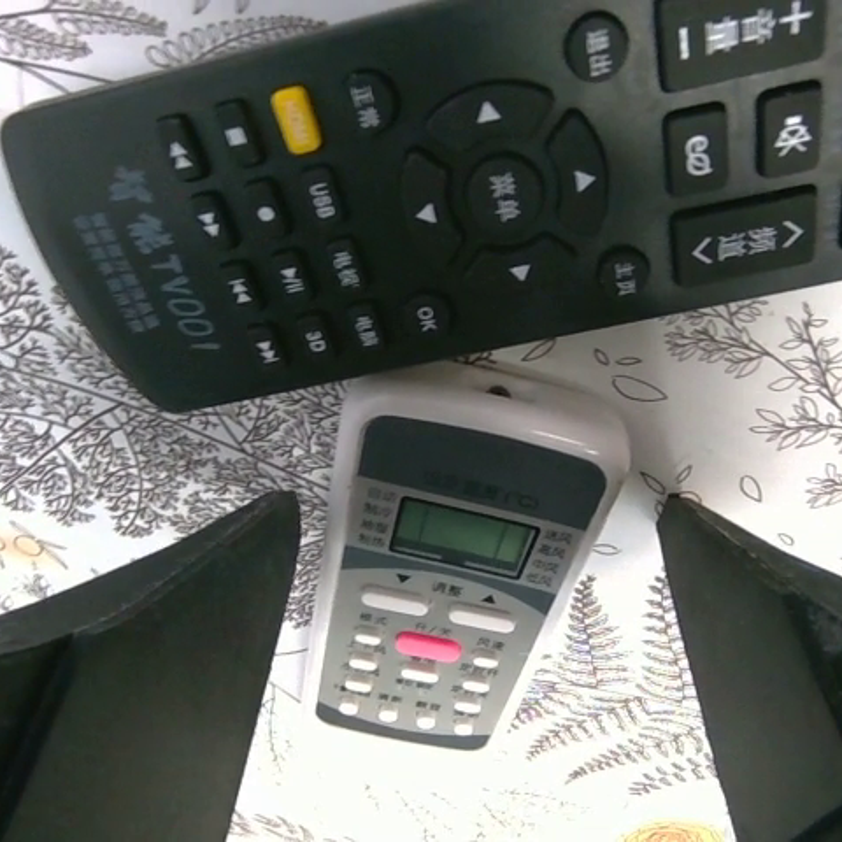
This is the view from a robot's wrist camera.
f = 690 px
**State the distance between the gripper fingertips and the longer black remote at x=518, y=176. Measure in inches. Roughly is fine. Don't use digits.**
three inches

